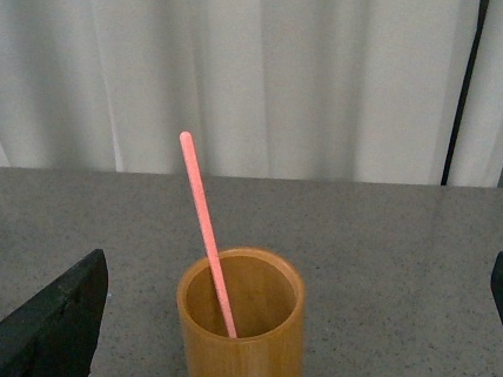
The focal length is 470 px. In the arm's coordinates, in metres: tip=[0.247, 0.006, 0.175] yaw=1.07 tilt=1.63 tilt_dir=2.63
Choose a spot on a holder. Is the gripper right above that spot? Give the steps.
Holder: pixel (241, 352)
Going straight down, the gripper lands: below the picture
Error right in the picture ≈ -0.018 m
Error up in the picture ≈ 0.103 m
Picture right, in the arm's axes = (cos(yaw), sin(yaw)) = (cos(1.07), sin(1.07)) = (0.480, 0.877)
Picture up, in the arm's axes = (-sin(yaw), cos(yaw)) = (-0.877, 0.480)
Move = error right × picture right + error up × picture up = -0.018 × (0.480, 0.877) + 0.103 × (-0.877, 0.480) = (-0.099, 0.034) m
Goal = tip + move = (0.247, 0.006) + (-0.099, 0.034) = (0.148, 0.040) m
Length of the move = √((-0.099)² + 0.034²) = 0.105 m
Lined up (within 0.02 m)? 0.105 ≥ 0.02, so no
